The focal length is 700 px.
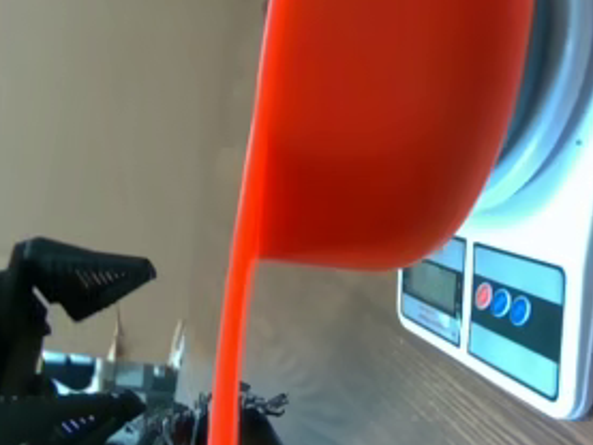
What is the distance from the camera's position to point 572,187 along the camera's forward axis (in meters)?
0.28

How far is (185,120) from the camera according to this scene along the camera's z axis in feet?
3.52

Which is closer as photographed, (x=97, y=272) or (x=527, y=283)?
(x=527, y=283)

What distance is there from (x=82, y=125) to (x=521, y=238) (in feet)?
2.79

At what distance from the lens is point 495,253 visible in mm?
332

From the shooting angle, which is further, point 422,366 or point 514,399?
point 422,366

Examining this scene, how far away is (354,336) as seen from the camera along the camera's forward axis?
52.1cm

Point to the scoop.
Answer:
(386, 41)

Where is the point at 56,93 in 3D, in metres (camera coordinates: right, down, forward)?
(-0.362, -0.195, 1.010)

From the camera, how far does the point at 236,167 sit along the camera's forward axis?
94.7 centimetres

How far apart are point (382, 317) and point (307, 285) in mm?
161

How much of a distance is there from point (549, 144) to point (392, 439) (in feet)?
0.77

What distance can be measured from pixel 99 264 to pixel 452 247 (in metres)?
0.21

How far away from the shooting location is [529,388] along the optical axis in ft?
1.01

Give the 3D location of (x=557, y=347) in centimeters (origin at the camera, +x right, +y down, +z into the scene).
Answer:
(10.3, 4.9, 28.9)

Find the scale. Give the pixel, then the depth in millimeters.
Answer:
(553, 309), 292 millimeters

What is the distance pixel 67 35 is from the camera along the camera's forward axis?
0.99 metres

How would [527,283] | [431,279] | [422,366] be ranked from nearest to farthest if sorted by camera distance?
[527,283]
[431,279]
[422,366]

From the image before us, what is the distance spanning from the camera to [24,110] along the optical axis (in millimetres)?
1002
